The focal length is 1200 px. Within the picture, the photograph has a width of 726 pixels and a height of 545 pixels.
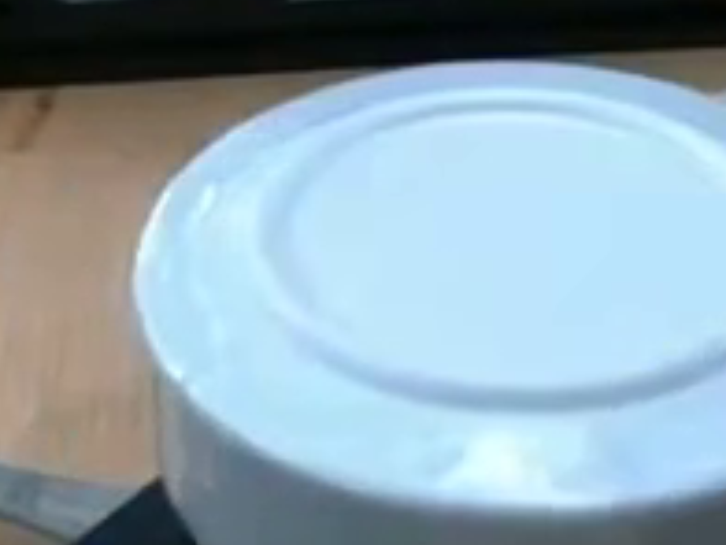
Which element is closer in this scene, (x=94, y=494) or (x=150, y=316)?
(x=150, y=316)

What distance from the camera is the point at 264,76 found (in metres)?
0.32

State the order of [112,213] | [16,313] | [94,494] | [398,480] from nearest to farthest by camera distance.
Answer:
1. [398,480]
2. [94,494]
3. [16,313]
4. [112,213]

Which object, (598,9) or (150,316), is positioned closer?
(150,316)

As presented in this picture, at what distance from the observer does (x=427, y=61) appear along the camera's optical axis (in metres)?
0.32

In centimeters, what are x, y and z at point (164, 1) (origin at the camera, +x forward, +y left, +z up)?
(31.5, 5.1, 7.0)

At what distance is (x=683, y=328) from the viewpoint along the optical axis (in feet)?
0.22

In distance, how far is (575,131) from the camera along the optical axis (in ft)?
0.27

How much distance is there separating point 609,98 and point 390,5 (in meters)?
0.24

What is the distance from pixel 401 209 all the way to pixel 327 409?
0.02 meters

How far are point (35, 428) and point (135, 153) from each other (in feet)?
0.32

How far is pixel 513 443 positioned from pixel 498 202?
20mm

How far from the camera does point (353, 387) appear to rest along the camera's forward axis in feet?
0.21

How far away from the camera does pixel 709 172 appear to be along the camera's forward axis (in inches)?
3.04

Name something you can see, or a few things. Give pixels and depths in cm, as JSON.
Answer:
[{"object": "white-capped jar", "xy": [527, 402], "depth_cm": 6.3}]

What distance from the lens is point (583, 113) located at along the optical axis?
3.28 inches

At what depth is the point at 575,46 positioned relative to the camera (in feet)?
1.04

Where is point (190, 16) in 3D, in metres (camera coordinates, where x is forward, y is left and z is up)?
(0.317, 0.045, 0.067)
